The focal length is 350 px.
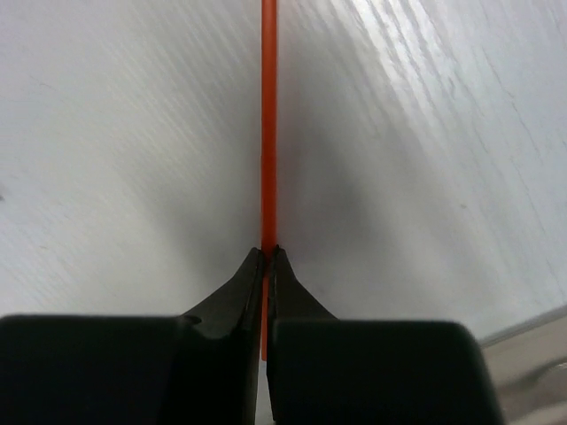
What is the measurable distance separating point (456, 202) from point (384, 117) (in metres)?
0.04

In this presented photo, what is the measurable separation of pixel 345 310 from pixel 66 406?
5.61 inches

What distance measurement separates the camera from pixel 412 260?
0.15 meters

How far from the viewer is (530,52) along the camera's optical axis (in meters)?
0.11

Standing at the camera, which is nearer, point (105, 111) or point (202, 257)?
point (105, 111)

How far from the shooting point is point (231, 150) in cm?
13.6

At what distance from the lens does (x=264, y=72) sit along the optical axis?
4.82 inches

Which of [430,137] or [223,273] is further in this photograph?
[223,273]

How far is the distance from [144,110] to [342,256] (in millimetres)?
99

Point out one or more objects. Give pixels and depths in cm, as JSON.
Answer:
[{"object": "red chopstick", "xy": [268, 124], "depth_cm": 12.9}]

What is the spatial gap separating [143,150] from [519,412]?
21.8cm

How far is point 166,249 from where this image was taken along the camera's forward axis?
158mm

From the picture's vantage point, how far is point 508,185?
130 mm

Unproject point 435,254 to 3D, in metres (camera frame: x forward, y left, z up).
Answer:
(0.144, -0.063, -0.015)

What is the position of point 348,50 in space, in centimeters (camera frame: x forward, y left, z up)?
(11.7, -2.2, 5.7)

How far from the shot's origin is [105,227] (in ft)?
0.52

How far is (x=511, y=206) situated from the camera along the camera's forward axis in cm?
13.3
